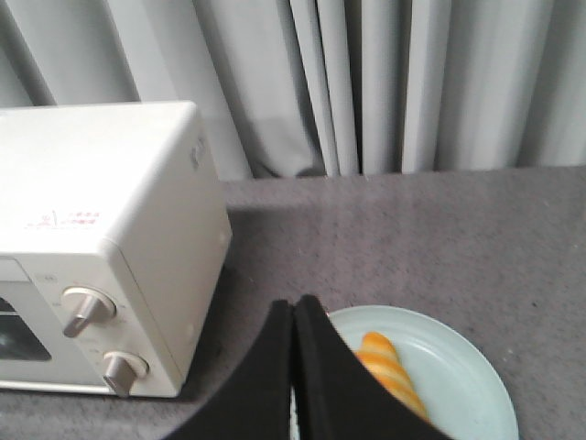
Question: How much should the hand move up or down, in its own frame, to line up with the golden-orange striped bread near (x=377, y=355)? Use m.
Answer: 0.188 m down.

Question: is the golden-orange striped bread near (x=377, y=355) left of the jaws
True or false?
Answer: False.

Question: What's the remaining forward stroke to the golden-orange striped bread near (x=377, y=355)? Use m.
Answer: 0.227 m.

